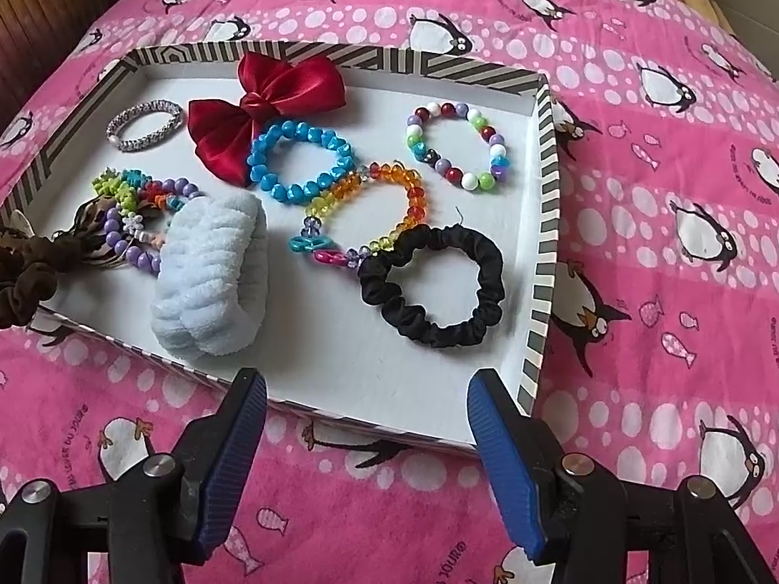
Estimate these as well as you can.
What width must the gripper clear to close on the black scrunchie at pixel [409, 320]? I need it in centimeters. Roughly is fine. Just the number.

6

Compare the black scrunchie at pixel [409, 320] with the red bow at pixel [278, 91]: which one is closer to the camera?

black scrunchie

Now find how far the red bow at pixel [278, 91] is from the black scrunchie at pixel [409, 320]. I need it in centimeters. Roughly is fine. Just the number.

18

